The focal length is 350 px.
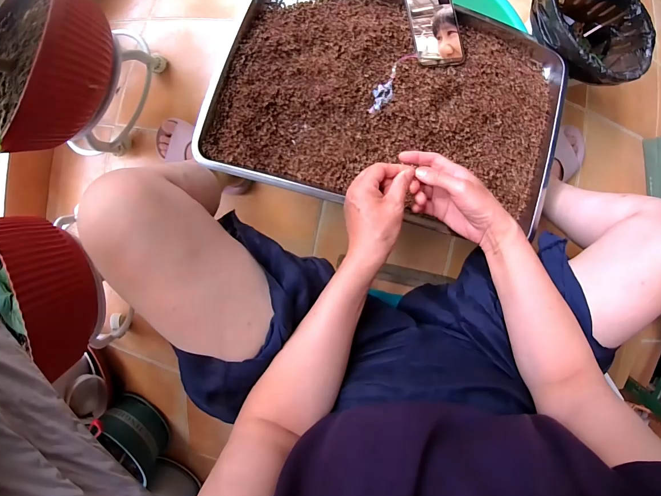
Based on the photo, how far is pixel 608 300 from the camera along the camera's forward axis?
0.324m

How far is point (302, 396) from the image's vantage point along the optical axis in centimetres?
34.1

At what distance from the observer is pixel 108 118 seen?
0.734 m

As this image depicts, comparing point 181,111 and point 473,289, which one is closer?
point 473,289

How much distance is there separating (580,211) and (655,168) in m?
0.528

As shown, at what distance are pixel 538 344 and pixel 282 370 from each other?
29.0 centimetres

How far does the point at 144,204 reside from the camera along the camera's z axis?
1.012 ft

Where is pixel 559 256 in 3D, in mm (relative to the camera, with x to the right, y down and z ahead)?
(309, 16, 404)

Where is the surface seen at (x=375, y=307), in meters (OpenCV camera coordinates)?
(0.058, 0.079, 0.459)

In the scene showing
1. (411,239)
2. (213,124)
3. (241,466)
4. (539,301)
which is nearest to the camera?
(241,466)

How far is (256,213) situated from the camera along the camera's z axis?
0.743 metres

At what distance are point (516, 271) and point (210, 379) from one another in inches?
14.69

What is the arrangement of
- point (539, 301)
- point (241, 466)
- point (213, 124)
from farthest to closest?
point (213, 124) → point (539, 301) → point (241, 466)

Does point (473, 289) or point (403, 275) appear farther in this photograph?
point (403, 275)

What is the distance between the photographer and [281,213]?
0.742 metres

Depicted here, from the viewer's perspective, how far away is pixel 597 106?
2.173 ft

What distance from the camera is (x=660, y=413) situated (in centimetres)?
54.2

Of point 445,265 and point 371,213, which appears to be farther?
point 445,265

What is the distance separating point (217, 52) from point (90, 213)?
628 mm

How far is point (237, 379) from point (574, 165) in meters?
0.801

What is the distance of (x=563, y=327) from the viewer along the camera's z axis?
0.326m

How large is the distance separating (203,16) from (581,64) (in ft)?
2.859

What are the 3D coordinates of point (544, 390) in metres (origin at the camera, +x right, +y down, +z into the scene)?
(0.237, 0.169, 0.323)
